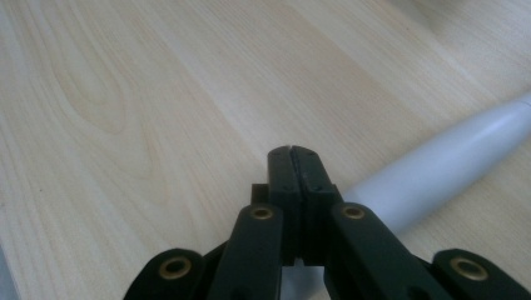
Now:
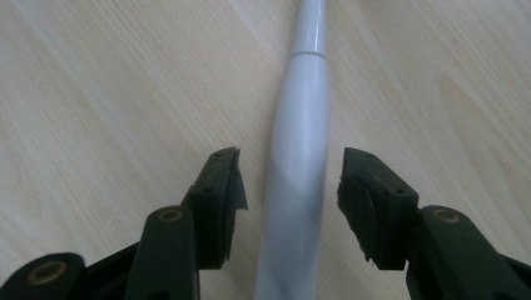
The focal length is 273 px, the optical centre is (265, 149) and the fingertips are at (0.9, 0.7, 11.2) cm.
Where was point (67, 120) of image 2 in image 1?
[199, 121]
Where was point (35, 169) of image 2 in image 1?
[167, 161]
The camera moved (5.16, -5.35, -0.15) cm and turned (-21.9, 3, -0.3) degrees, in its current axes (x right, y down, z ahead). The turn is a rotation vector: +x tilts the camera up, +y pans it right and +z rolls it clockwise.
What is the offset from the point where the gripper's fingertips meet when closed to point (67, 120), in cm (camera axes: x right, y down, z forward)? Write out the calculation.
Match in image 1: (199, 121)
Lens distortion: small
Without the rotation = (199, 121) rotated by (21.9, -3, 0.3) degrees = (175, 3)
Shift in y = 3 - 120 = -117 px
Pixels from centre = 3 - 149 = -146 px
Depth = (focal length · move down - pixels from centre · move ahead) / shift = (273 · (-5.35) - (-146) · (-0.15)) / (-117) = (-1460.55 - 21.9) / (-117) = -1482.45 / (-117) = 12.7 cm
Right of the camera = (x - centre x) · depth / focal length = (67 - 265) · 12.7 / 273 = -9.2 cm
Down from the camera = (y - centre y) · depth / focal length = (120 - 149) · 12.7 / 273 = -1.3 cm
Offset = (right, down, depth) - fingertips = (-9.2, -1.3, 12.7) - (0.9, 0.7, 11.2) = (-10.1, -2.0, 1.5) cm
Between the fingers? no
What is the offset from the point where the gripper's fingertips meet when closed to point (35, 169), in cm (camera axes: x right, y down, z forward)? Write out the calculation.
Match in image 1: (167, 161)
Lens distortion: small
Without the rotation = (167, 161) rotated by (21.9, -3, 0.3) degrees = (144, 51)
Shift in y = 51 - 169 = -118 px
Pixels from centre = 51 - 149 = -98 px
Depth = (focal length · move down - pixels from centre · move ahead) / shift = (273 · (-5.35) - (-98) · (-0.15)) / (-118) = (-1460.55 - 14.7) / (-118) = -1475.25 / (-118) = 12.5 cm
Right of the camera = (x - centre x) · depth / focal length = (35 - 265) · 12.5 / 273 = -10.5 cm
Down from the camera = (y - centre y) · depth / focal length = (169 - 149) · 12.5 / 273 = 0.9 cm
Offset = (right, down, depth) - fingertips = (-10.5, 0.9, 12.5) - (0.9, 0.7, 11.2) = (-11.4, 0.2, 1.3) cm
Between the fingers? no
